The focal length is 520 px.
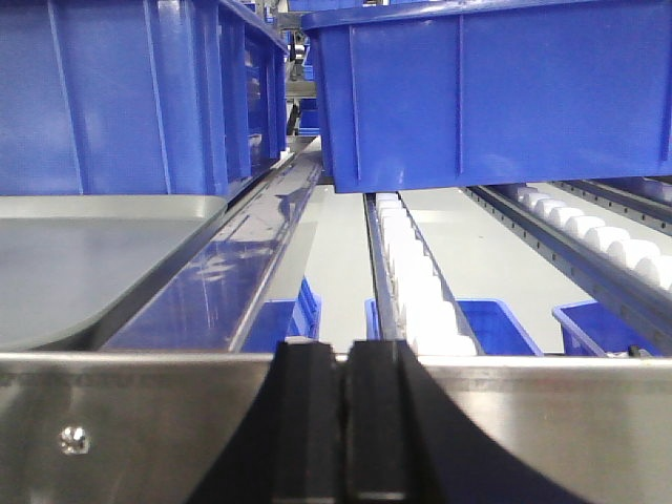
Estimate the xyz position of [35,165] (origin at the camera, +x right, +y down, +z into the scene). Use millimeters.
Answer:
(-225, -52, 392)

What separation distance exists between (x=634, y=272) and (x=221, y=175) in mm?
297

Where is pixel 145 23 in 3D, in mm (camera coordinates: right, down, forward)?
(-131, -146, 359)

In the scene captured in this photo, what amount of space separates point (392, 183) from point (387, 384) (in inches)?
17.40

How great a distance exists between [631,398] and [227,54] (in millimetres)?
403

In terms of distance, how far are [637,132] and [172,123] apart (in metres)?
0.441

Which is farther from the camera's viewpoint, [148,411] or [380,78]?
[380,78]

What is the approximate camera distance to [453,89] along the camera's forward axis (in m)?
0.492

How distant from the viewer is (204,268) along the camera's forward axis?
0.256 m

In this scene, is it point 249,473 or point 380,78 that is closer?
point 249,473

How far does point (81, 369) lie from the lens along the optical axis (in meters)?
0.155

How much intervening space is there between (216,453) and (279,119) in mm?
695

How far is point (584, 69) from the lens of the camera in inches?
19.20

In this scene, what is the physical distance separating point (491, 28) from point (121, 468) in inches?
18.25

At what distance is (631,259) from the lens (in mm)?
330

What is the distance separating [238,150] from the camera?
49.4 cm

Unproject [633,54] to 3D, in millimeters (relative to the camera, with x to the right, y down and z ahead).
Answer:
(280, -170, 489)

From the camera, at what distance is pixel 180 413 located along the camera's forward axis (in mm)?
154

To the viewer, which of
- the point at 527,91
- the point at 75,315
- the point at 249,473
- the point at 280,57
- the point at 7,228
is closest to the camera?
the point at 249,473

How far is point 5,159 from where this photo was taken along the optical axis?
1.284 ft

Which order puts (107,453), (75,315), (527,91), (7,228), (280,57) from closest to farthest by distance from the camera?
(107,453) → (75,315) → (7,228) → (527,91) → (280,57)

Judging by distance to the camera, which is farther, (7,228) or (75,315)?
(7,228)

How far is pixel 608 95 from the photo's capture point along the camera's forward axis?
500 millimetres
